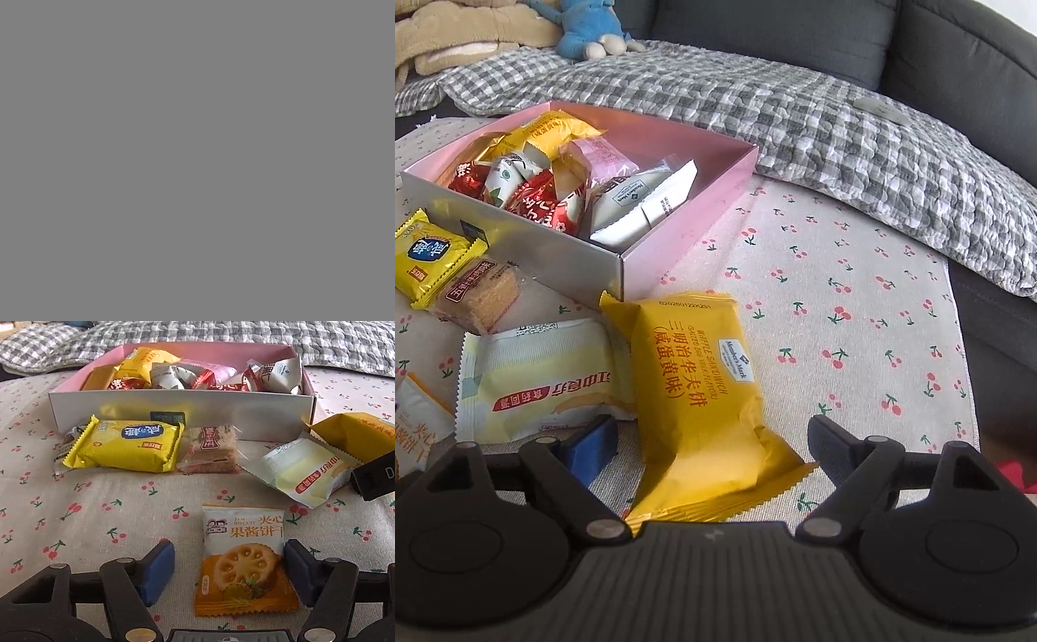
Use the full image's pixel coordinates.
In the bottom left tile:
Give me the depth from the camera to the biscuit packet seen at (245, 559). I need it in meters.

The biscuit packet seen at (245, 559) lies at roughly 0.140 meters from the camera.

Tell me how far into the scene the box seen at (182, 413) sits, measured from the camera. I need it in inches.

Seen from the camera, the box seen at (182, 413) lies at a depth of 10.2 inches.

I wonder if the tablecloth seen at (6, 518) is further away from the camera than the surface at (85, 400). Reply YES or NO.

NO.

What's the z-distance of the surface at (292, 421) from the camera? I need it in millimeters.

The depth of the surface at (292, 421) is 247 millimeters.

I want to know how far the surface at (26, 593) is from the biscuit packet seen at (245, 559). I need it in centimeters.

Between the surface at (26, 593) and the biscuit packet seen at (245, 559), the distance is 9.7 centimeters.

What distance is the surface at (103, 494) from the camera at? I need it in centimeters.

The surface at (103, 494) appears at a camera distance of 21.5 centimeters.

